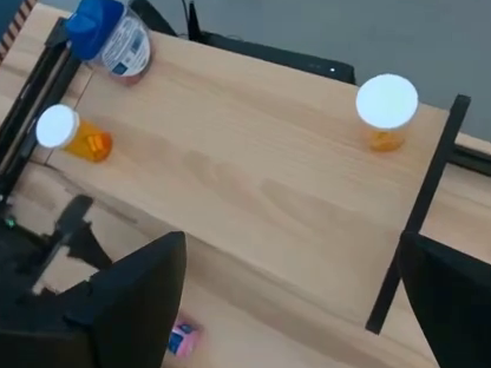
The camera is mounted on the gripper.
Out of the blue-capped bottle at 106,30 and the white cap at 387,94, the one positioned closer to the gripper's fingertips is the white cap.
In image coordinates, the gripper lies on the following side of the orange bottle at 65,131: right.
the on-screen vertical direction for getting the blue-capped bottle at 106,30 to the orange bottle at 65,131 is down
